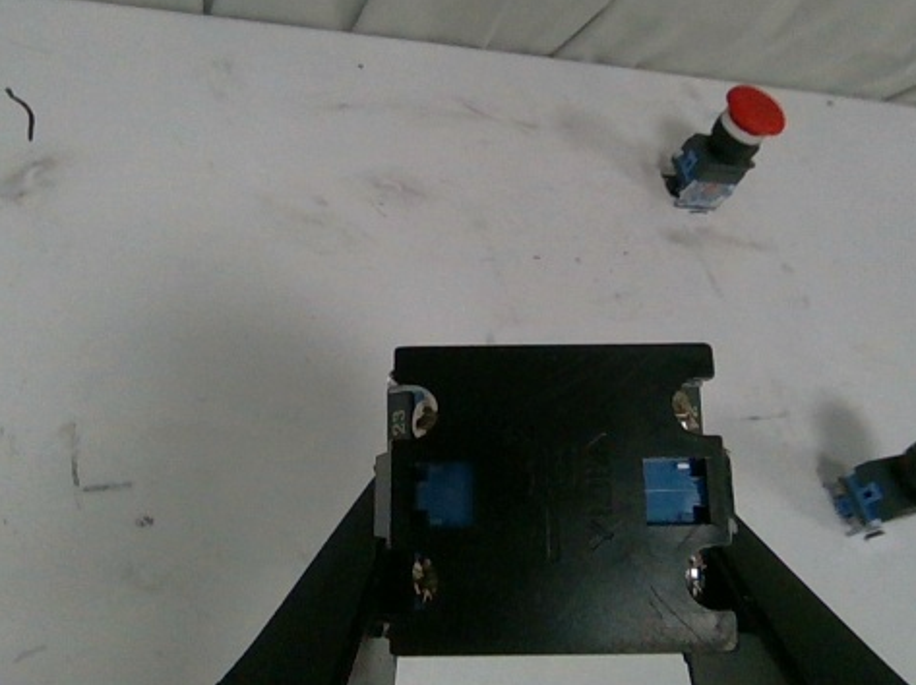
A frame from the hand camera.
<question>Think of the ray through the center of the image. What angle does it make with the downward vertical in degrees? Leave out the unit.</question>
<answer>36</answer>
